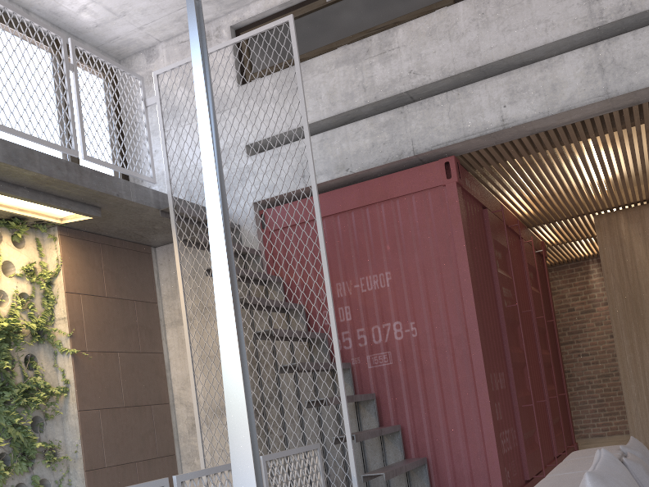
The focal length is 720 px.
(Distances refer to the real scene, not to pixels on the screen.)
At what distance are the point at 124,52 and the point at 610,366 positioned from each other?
950cm

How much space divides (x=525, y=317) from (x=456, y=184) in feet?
8.85

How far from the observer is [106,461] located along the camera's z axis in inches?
233

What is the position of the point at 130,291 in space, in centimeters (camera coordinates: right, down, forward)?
(-183, 45, 677)

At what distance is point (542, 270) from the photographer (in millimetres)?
10107

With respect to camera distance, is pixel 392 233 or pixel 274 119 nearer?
pixel 392 233

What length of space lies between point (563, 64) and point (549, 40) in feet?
0.75

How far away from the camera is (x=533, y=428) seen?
23.5 ft

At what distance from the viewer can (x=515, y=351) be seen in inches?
279

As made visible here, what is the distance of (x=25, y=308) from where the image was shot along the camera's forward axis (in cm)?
588

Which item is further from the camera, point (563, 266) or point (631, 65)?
point (563, 266)

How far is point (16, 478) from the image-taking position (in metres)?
5.28

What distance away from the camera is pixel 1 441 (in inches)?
198

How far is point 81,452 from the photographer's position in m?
5.71

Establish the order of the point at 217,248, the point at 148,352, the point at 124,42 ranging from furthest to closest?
the point at 124,42
the point at 148,352
the point at 217,248

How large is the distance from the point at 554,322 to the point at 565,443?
1.69 metres

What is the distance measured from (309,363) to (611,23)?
3.41 m

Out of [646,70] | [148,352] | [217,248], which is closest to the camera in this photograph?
[217,248]

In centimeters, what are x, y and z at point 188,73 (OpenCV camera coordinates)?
(-135, -166, 743)

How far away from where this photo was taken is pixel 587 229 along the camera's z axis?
36.8ft

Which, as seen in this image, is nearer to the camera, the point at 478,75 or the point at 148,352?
the point at 478,75

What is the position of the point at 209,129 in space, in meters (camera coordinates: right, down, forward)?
(-0.38, -0.37, 2.45)

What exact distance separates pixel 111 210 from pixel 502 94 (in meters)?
3.28
